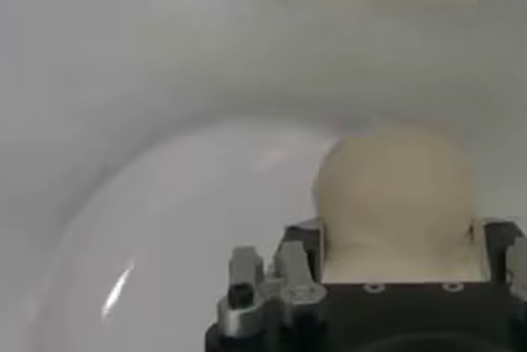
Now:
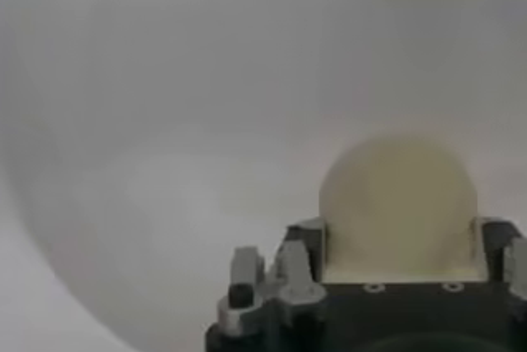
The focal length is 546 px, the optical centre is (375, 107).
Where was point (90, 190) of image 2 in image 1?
out of view
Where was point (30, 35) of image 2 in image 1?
[73, 260]
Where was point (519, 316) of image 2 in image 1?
on the gripper
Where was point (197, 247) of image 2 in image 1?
out of view
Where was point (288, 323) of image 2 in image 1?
on the gripper
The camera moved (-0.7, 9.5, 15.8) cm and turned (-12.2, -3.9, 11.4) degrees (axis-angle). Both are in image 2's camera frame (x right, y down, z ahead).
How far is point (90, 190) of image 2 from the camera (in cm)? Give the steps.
Same point in image 1: out of view, so can't triangulate
Depth ≈ 26.5 cm
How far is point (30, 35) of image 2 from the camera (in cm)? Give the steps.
Same point in image 1: (73, 260)
Lens distortion: small
Corrected for the turn = (73, 260) rotated by (12.2, 3.9, -11.4) degrees = (154, 186)
Shift in y = 186 − 35 = 151 px
Pixels from centre = 186 − 107 = 79 px
Depth = (focal length × move down − pixels from centre × move ahead) ÷ shift = (546 × 9.5 − 79 × 15.8) ÷ 151 = (5187 − 1248.2) ÷ 151 = 3938.8 ÷ 151 = 26.1 cm
